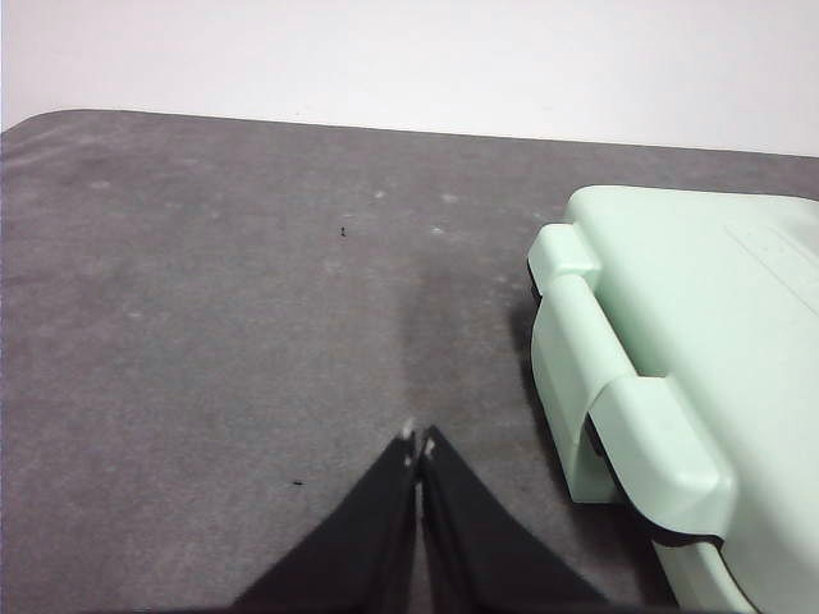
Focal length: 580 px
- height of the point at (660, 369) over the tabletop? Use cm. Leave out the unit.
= 7.9
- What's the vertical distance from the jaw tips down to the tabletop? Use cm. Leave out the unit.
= 11.5
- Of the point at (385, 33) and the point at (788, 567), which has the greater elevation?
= point at (385, 33)
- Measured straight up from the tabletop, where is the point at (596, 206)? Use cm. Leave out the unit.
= 8.7
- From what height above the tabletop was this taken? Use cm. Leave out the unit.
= 20.8
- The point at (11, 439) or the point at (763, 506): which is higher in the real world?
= point at (763, 506)
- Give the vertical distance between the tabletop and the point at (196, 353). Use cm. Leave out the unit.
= 0.0
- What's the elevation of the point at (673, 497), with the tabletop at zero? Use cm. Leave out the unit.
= 7.2
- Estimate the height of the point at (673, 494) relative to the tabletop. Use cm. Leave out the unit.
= 7.3
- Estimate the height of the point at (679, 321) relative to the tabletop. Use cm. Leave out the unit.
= 8.8
